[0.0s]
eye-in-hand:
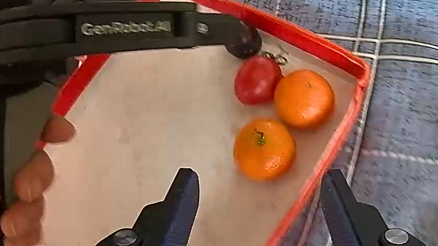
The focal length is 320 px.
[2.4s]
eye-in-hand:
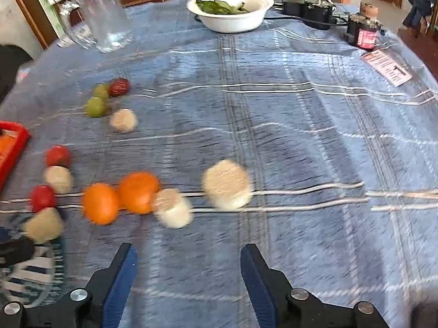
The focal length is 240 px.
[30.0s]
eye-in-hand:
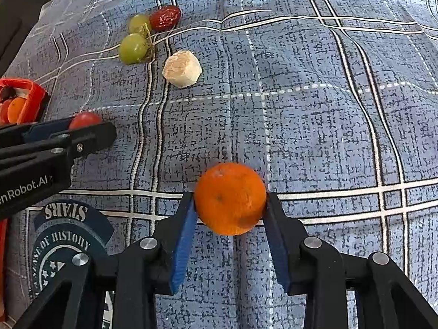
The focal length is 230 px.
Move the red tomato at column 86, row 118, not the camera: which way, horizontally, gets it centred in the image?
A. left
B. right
B
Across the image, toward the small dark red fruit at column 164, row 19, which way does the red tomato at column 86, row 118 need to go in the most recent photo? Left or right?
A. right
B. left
A
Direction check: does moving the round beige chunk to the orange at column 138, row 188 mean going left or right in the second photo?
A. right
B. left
B
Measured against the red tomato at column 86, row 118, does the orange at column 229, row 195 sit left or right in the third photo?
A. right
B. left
A
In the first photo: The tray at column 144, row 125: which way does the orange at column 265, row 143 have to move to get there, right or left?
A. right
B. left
B
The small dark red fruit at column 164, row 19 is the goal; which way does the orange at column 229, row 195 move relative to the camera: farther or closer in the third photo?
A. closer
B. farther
B
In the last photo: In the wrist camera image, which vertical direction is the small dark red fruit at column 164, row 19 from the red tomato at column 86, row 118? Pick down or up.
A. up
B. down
A
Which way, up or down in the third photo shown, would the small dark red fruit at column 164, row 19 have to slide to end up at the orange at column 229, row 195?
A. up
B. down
B
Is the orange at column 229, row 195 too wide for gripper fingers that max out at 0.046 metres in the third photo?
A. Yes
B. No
B
